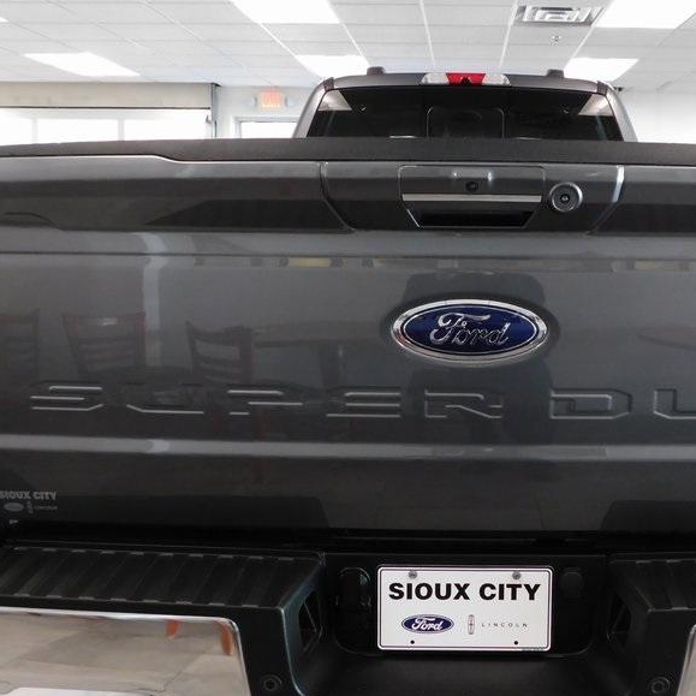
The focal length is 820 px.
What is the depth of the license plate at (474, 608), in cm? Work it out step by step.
Endpoints: (376, 608), (552, 608)
Real size ≈ 30.8 cm
Size in the image = 552 - 376 = 176 px
Depth = focal length * real size / size in the image = 820 * 30.8 / 176 = 143.5 cm
